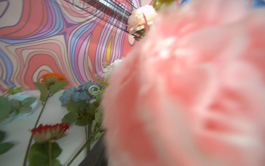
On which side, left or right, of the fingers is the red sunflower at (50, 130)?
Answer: Left.
